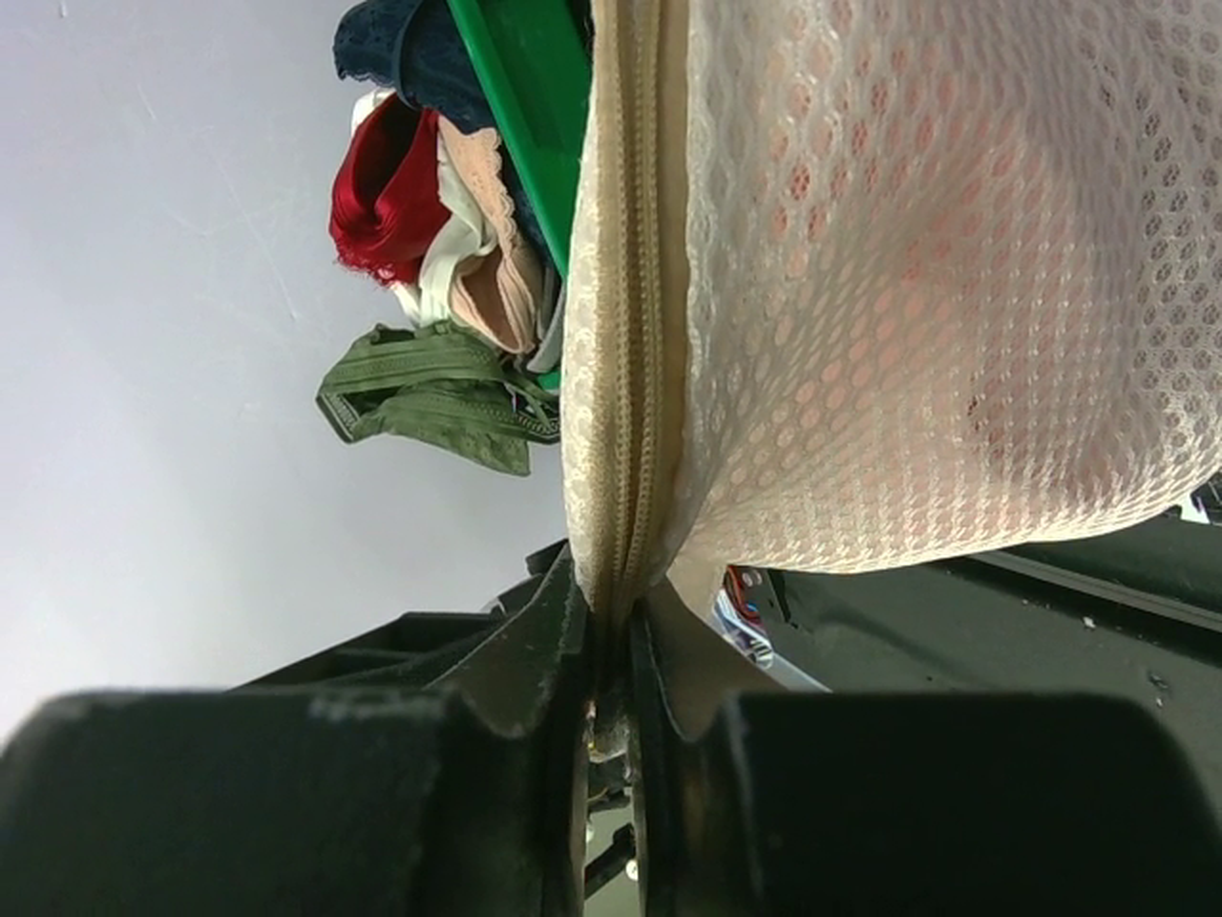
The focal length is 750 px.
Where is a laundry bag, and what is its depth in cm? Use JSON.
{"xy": [892, 319], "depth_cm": 12.8}
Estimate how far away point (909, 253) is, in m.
0.124
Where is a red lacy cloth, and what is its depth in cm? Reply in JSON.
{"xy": [388, 211], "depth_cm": 46.4}
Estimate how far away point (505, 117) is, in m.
0.359
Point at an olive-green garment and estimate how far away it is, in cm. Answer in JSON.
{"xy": [434, 386], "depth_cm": 56.7}
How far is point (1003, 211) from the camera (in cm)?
12.4
